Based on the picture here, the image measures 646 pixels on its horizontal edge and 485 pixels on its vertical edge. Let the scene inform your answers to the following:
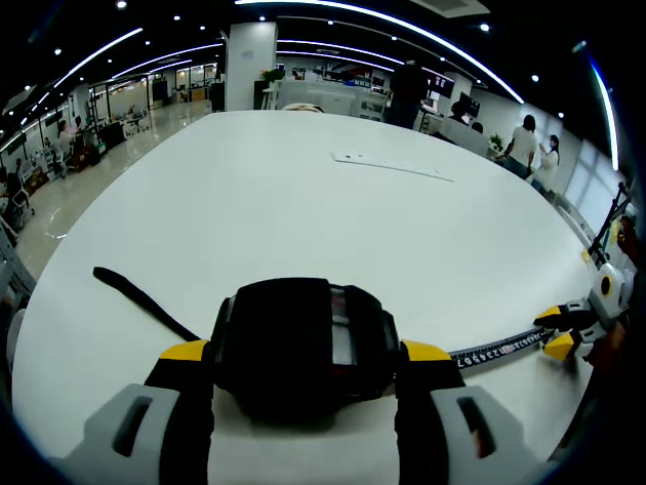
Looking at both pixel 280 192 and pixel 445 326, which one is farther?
pixel 280 192

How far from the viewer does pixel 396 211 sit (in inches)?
11.16

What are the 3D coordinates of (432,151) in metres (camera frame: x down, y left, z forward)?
(-0.318, -0.382, 0.638)

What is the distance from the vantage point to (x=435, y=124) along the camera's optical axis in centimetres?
323.8

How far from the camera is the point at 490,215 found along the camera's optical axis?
35.2cm

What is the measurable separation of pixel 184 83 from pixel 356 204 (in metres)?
6.545

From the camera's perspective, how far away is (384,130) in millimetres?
719

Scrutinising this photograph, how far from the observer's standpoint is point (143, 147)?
233.6 cm

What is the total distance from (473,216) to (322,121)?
0.587 m

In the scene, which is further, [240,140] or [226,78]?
[226,78]

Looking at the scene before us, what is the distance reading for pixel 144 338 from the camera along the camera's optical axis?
11.0 cm

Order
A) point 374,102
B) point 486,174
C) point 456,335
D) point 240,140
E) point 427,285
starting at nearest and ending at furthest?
point 456,335 → point 427,285 → point 240,140 → point 486,174 → point 374,102

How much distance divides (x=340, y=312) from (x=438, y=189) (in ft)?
1.322

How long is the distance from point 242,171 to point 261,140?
0.569ft

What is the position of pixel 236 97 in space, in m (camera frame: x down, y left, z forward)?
(-3.304, 1.932, 3.829)

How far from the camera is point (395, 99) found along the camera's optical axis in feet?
7.429

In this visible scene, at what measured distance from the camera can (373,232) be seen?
241mm

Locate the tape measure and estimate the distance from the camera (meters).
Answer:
(305, 319), 0.068 meters
